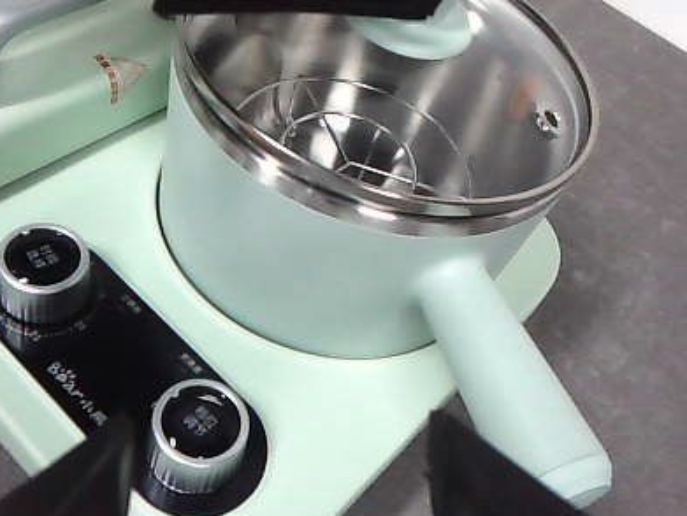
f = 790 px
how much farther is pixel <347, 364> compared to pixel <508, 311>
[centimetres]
4.8 centimeters
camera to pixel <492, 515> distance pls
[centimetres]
9.4 centimeters
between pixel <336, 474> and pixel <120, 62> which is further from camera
pixel <120, 62>
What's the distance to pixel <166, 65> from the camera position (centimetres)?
35.3 centimeters
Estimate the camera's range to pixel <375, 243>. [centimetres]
25.7 centimeters
